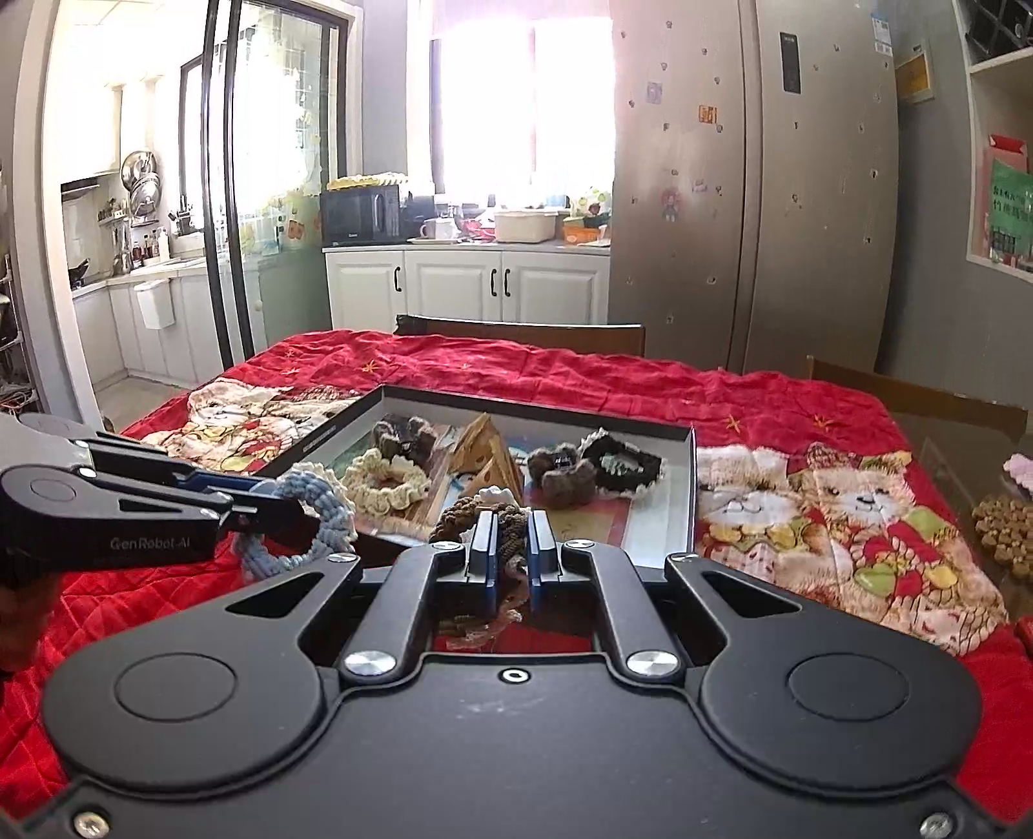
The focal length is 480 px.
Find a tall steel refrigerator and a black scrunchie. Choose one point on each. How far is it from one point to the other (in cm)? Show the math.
Tall steel refrigerator: pixel (755, 190), depth ≈ 116.0 cm
Black scrunchie: pixel (618, 476), depth ≈ 36.6 cm
Gap across the image ≈ 91.3 cm
Depth gap = 116.0 - 36.6 = 79.4 cm
Total distance = sqrt(gap across the image^2 + depth gap^2) = sqrt(91.3^2 + 79.4^2) = 121.0 cm
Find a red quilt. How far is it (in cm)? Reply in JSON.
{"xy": [776, 412], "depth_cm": 50.7}
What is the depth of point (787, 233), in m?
1.18
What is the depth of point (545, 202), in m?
2.02
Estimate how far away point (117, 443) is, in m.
0.17
